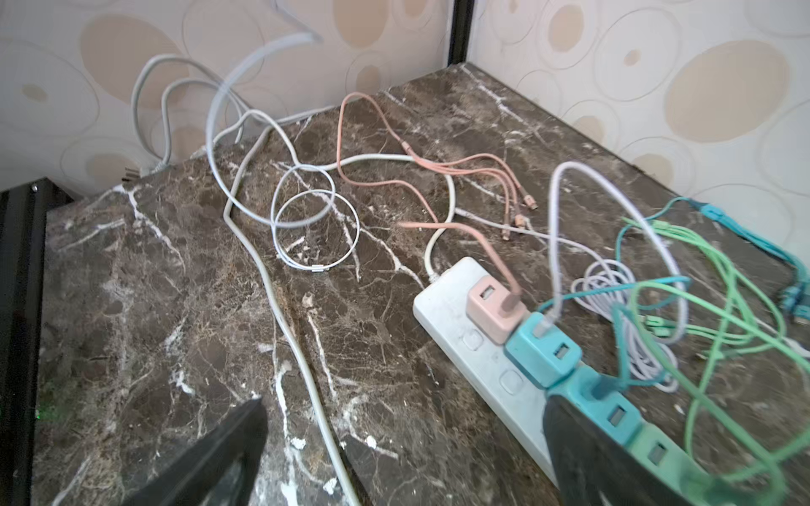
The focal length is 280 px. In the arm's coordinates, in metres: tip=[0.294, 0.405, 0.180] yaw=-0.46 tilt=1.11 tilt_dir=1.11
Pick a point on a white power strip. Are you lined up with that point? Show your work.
White power strip: at (516, 399)
Going straight down, the gripper lands at: (401, 449)
Offset right in the image ≈ 0.090 m
Offset up in the image ≈ 0.029 m
Image right, in the arm's axes = (cos(yaw), sin(yaw)) = (cos(-0.46), sin(-0.46)) = (0.896, -0.444)
Image up, in the arm's axes = (-sin(yaw), cos(yaw)) = (0.444, 0.896)
Move = offset right · image right + offset up · image up = 0.090 · (0.896, -0.444) + 0.029 · (0.444, 0.896) = (0.094, -0.014) m
New position = tip + move = (0.294, 0.405) + (0.094, -0.014) = (0.388, 0.391) m
Distance to move = √(0.094² + (-0.014)²) = 0.095 m
Lined up (within 0.02 m)? 0.095 ≥ 0.02, so no
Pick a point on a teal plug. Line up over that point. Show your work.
Teal plug: at (546, 357)
Going straight down, the gripper lands at: (401, 449)
Offset right in the image ≈ 0.099 m
Offset up in the image ≈ 0.045 m
Image right, in the arm's axes = (cos(yaw), sin(yaw)) = (cos(-0.46), sin(-0.46)) = (0.896, -0.444)
Image up, in the arm's axes = (-sin(yaw), cos(yaw)) = (0.444, 0.896)
Move = offset right · image right + offset up · image up = 0.099 · (0.896, -0.444) + 0.045 · (0.444, 0.896) = (0.109, -0.004) m
New position = tip + move = (0.294, 0.405) + (0.109, -0.004) = (0.403, 0.401) m
Distance to move = √(0.109² + (-0.004)²) = 0.109 m
Lined up to begin with (within 0.02 m)? 0.109 ≥ 0.02, so no
